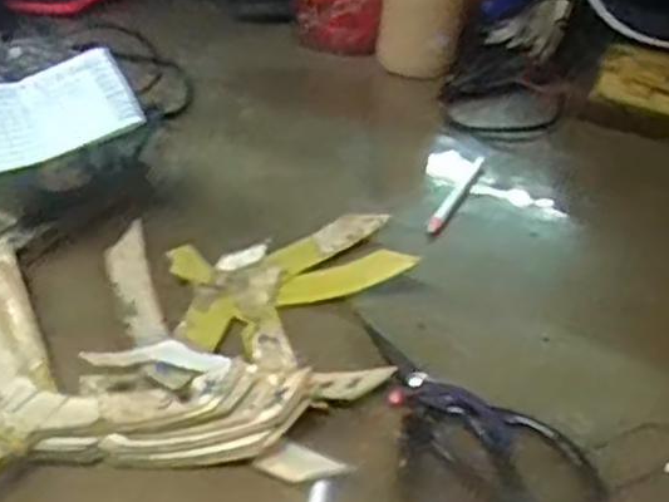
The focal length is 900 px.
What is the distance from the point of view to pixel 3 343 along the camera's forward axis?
0.52m

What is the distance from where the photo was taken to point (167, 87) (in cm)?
80.8

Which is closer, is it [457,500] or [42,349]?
[457,500]

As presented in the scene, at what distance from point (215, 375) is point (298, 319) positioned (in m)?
0.10

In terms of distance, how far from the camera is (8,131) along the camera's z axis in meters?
0.55

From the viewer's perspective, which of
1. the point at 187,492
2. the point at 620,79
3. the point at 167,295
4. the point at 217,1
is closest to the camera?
the point at 187,492

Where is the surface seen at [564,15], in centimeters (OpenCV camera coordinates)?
(22.7, -23.2, 88.8)

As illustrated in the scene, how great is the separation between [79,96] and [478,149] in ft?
1.26

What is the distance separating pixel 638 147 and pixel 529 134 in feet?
0.33

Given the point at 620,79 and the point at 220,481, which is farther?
the point at 620,79

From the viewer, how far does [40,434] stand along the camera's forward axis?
45.6cm

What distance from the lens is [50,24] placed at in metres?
0.94

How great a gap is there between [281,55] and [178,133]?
25.0cm

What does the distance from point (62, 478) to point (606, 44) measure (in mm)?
675

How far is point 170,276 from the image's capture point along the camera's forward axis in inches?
22.86

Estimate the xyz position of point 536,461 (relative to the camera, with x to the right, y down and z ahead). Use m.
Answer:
(0.107, 0.111, 0.478)

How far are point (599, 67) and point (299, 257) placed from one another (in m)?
0.44

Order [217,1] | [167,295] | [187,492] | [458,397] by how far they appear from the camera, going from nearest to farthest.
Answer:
1. [187,492]
2. [458,397]
3. [167,295]
4. [217,1]

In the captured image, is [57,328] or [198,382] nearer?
[198,382]

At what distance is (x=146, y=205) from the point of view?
2.119ft

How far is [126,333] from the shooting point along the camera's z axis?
0.53 m

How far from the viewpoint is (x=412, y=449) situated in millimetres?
487

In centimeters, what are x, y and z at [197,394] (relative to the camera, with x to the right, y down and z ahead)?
(-7.3, 7.7, 48.5)
